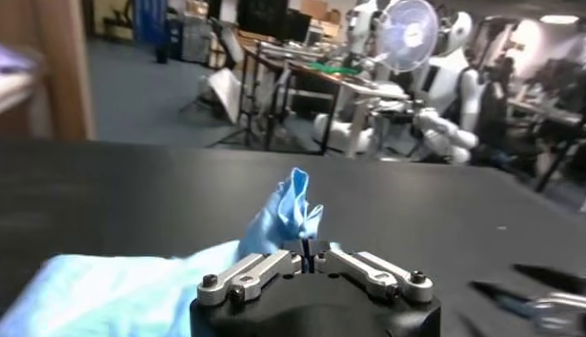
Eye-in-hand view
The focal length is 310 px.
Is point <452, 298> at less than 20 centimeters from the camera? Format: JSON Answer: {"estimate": false}
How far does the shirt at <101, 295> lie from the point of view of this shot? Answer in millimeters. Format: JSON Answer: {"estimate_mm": 249}
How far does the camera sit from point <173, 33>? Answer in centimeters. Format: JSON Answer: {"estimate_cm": 586.4}
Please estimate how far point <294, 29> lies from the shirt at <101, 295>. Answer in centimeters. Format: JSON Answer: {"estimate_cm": 396.3}
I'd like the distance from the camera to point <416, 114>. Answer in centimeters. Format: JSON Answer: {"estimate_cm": 162.1}
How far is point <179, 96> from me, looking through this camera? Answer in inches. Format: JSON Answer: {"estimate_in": 147.3}
